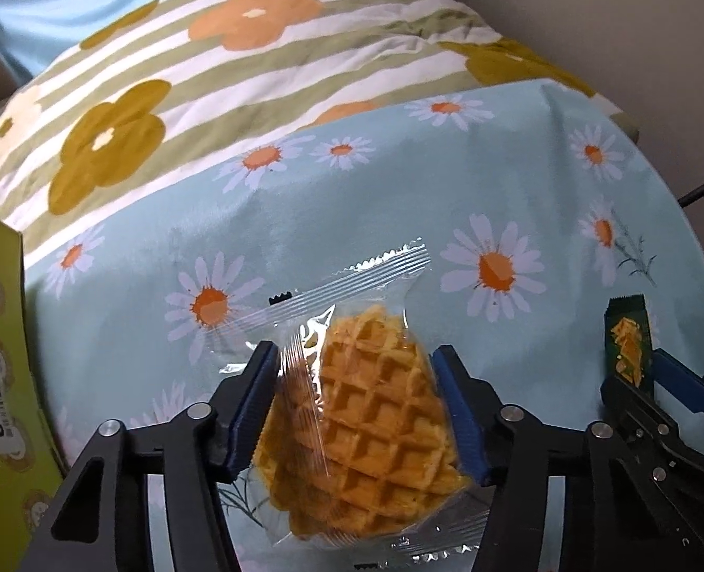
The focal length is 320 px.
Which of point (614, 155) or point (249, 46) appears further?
point (249, 46)

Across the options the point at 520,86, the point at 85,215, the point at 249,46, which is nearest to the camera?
the point at 520,86

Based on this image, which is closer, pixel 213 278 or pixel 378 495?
pixel 378 495

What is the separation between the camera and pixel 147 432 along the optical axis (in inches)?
2.71

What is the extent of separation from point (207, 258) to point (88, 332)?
0.329ft

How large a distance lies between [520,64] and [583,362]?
0.543 meters

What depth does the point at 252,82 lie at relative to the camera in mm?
485

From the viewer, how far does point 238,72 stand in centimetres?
49.0

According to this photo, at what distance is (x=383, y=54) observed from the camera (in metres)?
0.498

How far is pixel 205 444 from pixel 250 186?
0.162m

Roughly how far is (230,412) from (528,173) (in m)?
0.227

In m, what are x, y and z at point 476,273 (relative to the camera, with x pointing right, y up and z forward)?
(0.071, 0.007, 0.175)

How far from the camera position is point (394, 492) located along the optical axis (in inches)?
3.69

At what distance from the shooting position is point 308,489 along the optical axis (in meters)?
0.102

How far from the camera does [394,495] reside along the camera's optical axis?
3.68 inches

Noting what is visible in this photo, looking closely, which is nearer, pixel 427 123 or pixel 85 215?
pixel 427 123

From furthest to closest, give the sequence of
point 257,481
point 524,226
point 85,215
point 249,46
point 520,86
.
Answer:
point 249,46 > point 85,215 > point 520,86 > point 524,226 > point 257,481

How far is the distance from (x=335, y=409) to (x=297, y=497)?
40mm

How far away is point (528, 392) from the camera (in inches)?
6.12

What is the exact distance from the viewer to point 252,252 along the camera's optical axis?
0.568ft

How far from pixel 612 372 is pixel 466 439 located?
0.142 metres

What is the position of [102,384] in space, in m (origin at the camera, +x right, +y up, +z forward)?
(-0.154, -0.063, 0.150)

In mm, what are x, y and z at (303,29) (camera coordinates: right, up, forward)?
(-107, 543, 526)
